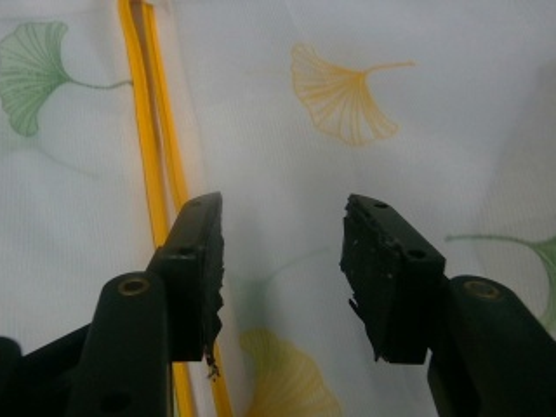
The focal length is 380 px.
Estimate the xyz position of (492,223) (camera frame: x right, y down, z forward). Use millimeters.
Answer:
(91, 6, 169)

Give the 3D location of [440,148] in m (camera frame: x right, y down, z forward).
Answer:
(0.074, -0.028, 0.181)

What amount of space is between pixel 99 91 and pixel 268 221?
0.09m

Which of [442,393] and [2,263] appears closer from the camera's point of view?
[442,393]

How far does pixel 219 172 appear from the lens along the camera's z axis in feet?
0.53

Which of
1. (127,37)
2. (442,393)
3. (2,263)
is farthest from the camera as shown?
(127,37)

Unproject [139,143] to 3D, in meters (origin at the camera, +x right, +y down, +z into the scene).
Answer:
(-0.059, -0.028, 0.157)

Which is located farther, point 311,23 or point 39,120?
point 311,23

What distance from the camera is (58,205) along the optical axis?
0.477 ft

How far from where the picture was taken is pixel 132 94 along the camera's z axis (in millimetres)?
163

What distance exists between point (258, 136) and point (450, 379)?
0.12 m

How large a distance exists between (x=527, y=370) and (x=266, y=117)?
0.456 ft

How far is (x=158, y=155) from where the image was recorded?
0.16 metres

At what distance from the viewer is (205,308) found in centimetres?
7.8

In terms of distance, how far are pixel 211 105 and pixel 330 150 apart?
57mm

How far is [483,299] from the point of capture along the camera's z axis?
0.229 feet

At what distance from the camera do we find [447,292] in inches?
2.86

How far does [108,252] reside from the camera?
0.473 feet

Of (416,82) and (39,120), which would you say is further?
(416,82)

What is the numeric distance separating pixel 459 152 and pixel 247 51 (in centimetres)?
11.0

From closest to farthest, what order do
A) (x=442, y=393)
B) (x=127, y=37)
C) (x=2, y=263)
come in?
(x=442, y=393) < (x=2, y=263) < (x=127, y=37)

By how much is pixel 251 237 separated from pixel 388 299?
0.277 feet

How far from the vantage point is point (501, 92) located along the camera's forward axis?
19.4cm
